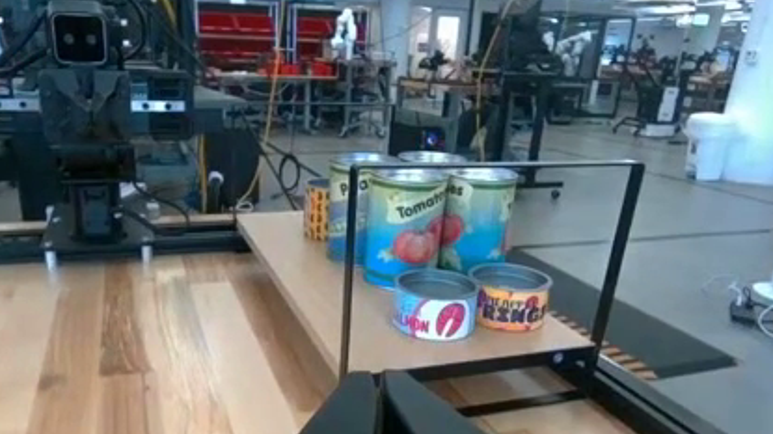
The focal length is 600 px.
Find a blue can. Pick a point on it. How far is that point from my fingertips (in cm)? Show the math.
Where the fingertips would meet: at (375, 398), depth ≈ 10.9 cm
Blue can: at (474, 228), depth ≈ 53.7 cm
Forward = object depth - fingertip depth = 53.7 - 10.9 = 42.8 cm
Right of the fingertips ≈ 13.0 cm
Down from the fingertips ≈ -7.9 cm
Straight-line distance = √(forward² + right² + down²) = √(42.8² + 13.0² + (-7.9)²) = 45.4 cm
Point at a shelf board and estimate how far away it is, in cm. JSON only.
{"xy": [308, 276], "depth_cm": 56.1}
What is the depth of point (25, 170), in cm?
106.6
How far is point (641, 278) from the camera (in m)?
2.964
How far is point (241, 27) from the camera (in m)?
3.820
